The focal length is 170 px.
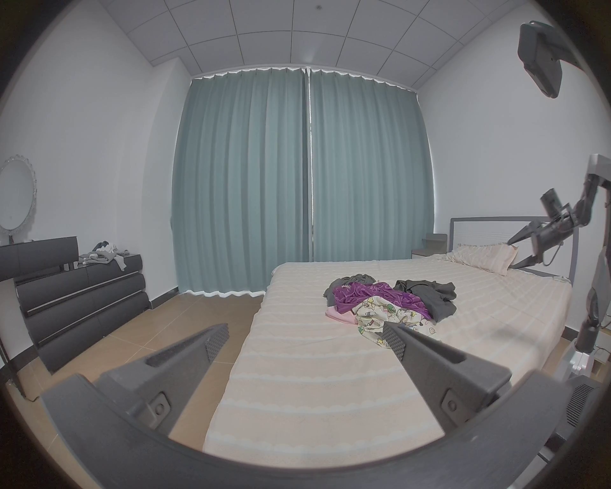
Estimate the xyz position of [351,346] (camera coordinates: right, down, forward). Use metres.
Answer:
(0.125, 0.275, 0.393)

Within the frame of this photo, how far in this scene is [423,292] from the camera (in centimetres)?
52.7

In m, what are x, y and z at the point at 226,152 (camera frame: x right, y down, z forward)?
(-0.859, -1.013, 1.564)

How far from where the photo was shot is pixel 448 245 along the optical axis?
1611mm

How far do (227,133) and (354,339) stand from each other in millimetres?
2141

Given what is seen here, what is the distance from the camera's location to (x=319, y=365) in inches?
13.07

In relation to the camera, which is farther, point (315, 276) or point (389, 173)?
point (389, 173)

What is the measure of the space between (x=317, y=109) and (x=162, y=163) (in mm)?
1845

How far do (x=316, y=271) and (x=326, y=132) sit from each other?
152.3cm

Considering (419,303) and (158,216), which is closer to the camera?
(419,303)

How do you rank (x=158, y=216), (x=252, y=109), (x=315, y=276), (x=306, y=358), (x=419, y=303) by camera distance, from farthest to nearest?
(x=252, y=109) → (x=158, y=216) → (x=315, y=276) → (x=419, y=303) → (x=306, y=358)

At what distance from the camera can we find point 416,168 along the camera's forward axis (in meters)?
1.79

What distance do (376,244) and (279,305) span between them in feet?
4.94

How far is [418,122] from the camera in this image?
5.621 ft

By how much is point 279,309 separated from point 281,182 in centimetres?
138.2

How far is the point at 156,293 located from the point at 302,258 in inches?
63.67

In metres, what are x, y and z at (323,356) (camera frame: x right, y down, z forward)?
(0.046, 0.280, 0.363)

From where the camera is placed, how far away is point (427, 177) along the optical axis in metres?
1.81

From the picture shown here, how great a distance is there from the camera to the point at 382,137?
1.70 m

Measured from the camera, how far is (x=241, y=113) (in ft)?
4.98

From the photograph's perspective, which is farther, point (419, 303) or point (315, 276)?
point (315, 276)

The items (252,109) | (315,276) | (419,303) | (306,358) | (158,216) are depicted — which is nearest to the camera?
(306,358)

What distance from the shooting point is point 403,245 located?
6.130 ft
